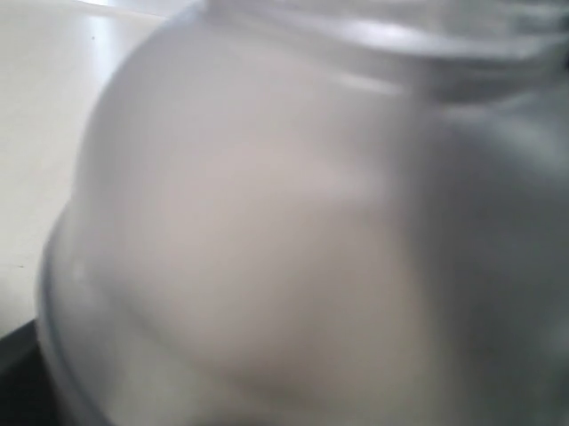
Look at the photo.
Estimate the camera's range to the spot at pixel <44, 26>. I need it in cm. 62.2 centimeters
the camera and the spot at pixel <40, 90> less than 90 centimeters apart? Yes
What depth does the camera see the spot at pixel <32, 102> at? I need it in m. 0.436 meters
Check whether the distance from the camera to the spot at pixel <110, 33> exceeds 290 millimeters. Yes
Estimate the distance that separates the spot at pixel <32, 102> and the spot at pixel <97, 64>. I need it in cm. 12.6 centimeters
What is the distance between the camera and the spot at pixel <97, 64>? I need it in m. 0.541 meters
